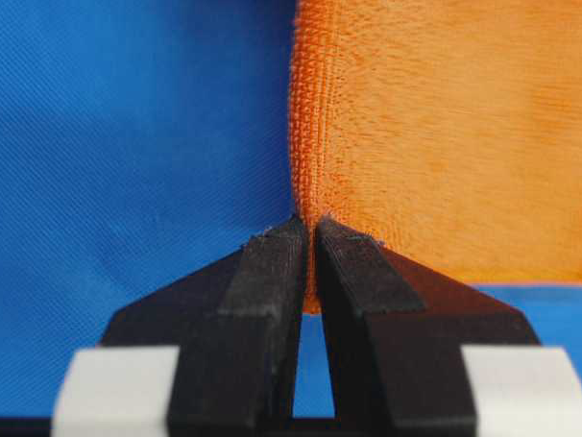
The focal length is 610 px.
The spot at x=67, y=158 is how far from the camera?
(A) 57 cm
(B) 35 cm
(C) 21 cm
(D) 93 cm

C

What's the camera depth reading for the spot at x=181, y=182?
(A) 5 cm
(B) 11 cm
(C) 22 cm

C

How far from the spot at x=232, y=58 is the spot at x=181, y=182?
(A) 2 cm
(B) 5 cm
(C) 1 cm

B

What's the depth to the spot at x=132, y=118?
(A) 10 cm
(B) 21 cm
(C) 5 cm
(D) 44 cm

B

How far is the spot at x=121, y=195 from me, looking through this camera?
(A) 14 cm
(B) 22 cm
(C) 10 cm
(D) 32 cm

B

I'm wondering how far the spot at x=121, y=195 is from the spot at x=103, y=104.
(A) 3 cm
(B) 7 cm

A

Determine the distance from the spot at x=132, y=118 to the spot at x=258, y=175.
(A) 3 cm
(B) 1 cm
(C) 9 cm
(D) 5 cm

D

